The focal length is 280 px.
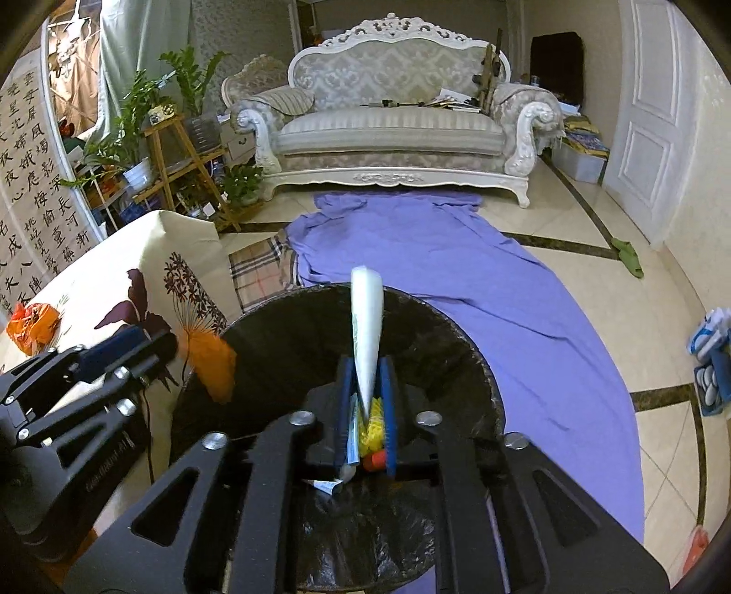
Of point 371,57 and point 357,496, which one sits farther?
point 371,57

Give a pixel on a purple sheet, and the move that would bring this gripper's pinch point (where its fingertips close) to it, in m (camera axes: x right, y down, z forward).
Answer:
(457,274), offset (0.349, -0.115, 0.917)

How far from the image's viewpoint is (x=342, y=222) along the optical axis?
1.367 meters

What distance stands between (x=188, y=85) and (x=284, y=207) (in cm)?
94.1

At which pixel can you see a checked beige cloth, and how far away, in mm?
(261, 270), 1181 mm

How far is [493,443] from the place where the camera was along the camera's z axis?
0.219ft

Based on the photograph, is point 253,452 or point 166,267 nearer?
point 253,452

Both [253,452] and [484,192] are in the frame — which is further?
[484,192]

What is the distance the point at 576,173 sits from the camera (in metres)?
1.647

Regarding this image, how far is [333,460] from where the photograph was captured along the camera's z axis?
0.213 ft

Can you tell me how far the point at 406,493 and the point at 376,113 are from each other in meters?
1.563

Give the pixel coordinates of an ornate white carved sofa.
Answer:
(393, 119)

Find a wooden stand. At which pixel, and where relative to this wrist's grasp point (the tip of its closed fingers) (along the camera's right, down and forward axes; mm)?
(151, 133), offset (-986, -778, 712)

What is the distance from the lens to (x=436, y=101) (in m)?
1.361

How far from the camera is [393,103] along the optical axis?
1.325 m

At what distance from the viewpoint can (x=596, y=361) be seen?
27.45 inches

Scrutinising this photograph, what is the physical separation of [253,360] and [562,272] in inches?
48.48

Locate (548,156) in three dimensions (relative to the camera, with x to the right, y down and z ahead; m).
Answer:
(1.710, -1.297, 2.005)

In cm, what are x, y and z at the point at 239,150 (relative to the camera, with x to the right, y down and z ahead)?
(-120.4, -137.4, 222.2)

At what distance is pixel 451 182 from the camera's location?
1402 millimetres

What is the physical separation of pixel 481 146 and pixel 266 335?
1.393m
